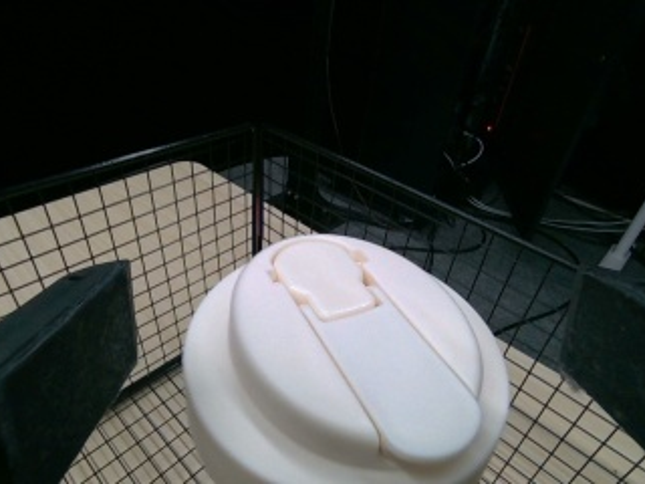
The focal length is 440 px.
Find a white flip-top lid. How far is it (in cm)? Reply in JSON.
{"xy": [355, 349], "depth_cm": 10.2}
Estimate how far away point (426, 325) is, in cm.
11.1
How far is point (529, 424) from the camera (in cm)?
29.9
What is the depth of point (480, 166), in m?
1.886
